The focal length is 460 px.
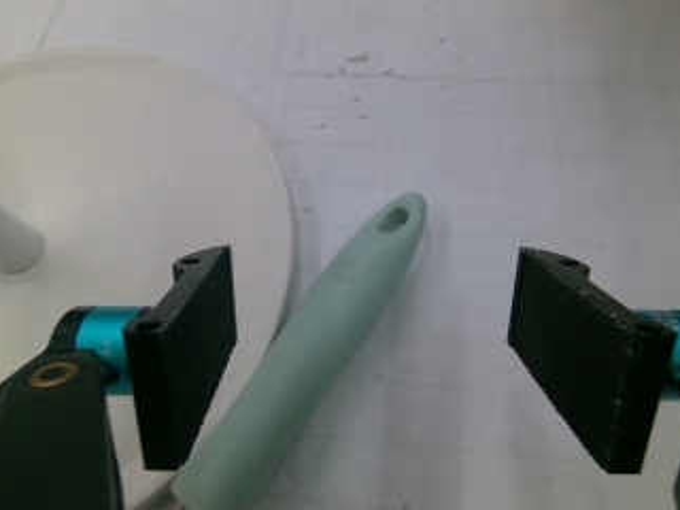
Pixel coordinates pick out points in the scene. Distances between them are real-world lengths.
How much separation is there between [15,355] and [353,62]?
7.30 inches

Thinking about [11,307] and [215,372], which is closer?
[215,372]

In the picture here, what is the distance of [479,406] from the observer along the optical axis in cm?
15.7

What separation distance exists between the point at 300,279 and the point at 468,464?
0.086 meters

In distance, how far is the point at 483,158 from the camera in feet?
0.642

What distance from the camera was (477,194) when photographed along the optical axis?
0.189 metres

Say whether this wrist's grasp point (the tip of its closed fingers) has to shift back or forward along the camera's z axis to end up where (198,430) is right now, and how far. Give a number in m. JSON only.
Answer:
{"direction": "back", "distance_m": 0.031}

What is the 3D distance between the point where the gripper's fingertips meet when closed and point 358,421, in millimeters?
66

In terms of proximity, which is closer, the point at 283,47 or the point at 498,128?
the point at 498,128

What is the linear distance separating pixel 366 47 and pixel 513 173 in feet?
0.307

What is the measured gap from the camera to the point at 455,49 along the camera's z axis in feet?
0.720

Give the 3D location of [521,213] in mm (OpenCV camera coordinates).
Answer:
(72, -16, 185)

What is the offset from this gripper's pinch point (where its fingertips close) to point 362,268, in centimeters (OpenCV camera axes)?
(0.1, -0.3, 4.5)

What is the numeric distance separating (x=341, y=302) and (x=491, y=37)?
0.156 meters

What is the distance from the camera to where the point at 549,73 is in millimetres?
212

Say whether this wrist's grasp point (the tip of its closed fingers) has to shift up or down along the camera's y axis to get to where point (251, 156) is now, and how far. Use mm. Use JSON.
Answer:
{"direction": "up", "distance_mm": 48}

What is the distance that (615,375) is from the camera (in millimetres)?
74

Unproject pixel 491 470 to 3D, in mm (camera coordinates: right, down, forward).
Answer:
(49, 70, 150)

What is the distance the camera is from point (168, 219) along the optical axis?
0.177m

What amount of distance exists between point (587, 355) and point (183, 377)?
7.0cm

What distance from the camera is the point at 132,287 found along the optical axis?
0.167 meters

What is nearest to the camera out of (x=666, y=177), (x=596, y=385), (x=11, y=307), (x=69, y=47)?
(x=596, y=385)

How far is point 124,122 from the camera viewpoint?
196 mm

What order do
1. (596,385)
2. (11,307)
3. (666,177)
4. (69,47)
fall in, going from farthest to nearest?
(69,47) > (666,177) > (11,307) > (596,385)

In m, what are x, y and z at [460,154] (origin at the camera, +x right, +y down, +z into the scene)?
(0.051, -0.043, 0.197)

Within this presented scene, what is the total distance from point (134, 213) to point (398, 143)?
0.112m

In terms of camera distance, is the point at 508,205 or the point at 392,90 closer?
the point at 508,205
